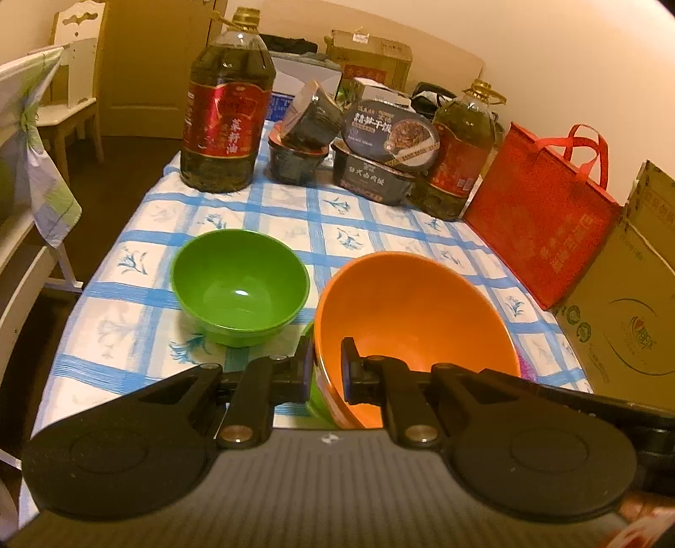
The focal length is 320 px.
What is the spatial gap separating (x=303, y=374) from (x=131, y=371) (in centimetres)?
27.4

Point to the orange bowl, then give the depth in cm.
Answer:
(416, 321), 23.5 cm

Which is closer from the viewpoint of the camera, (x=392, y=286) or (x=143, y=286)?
(x=392, y=286)

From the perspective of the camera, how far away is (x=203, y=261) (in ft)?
1.153

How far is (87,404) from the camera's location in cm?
22.4

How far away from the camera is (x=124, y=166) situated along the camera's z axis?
4.495ft

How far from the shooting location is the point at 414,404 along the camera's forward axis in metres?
0.072

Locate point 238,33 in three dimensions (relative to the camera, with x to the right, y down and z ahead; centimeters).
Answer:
(-15.3, -39.5, 40.8)

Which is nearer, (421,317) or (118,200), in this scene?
(421,317)

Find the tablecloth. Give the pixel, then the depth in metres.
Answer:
(127, 312), 0.321 metres

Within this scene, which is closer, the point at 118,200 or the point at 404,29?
the point at 118,200

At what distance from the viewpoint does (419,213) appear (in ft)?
2.312

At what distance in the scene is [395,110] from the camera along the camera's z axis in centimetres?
59.7

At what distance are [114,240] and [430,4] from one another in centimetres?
201.1

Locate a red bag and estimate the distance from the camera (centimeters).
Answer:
(544, 215), 54.3 centimeters

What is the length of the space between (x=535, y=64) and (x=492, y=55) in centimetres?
36.9

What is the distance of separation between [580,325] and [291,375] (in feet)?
2.182

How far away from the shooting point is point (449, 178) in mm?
662

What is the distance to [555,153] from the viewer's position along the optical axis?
49.9cm

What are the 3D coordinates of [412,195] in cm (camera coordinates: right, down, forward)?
(20.2, -17.3, 73.3)
